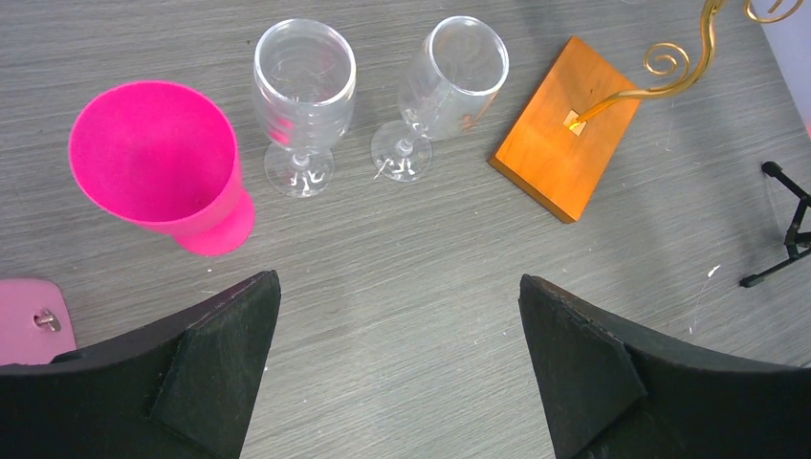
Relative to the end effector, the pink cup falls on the left.
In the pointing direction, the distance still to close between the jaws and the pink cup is 13.8 centimeters.
